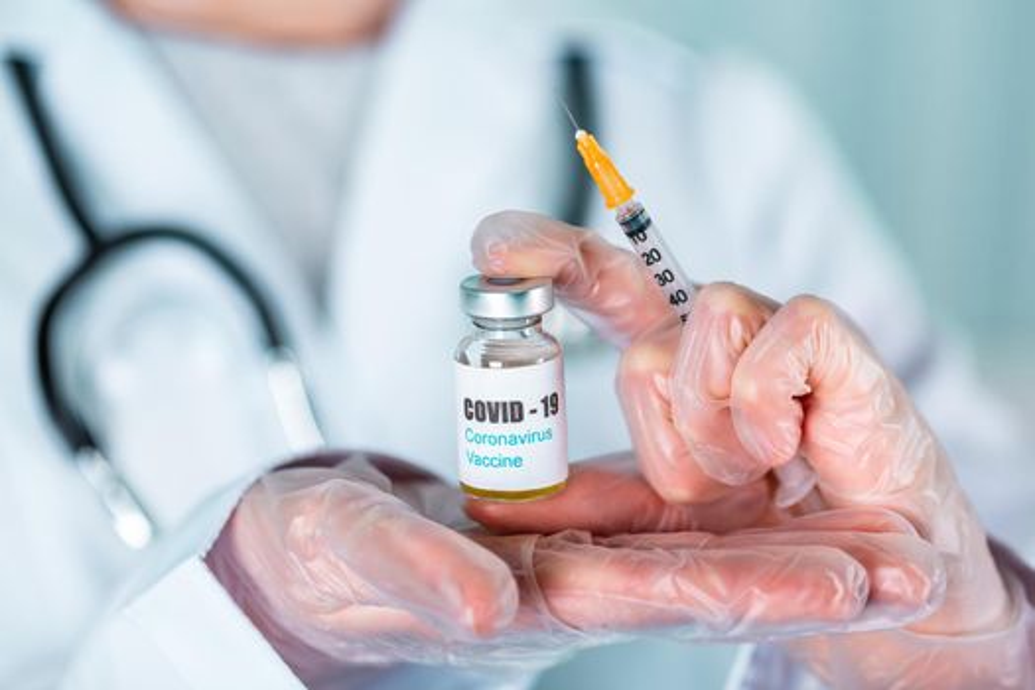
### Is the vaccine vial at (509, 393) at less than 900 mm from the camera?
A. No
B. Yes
B.

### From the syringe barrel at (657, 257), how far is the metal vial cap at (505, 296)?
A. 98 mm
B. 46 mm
B.

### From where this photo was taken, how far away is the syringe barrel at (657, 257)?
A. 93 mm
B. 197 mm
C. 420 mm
C.

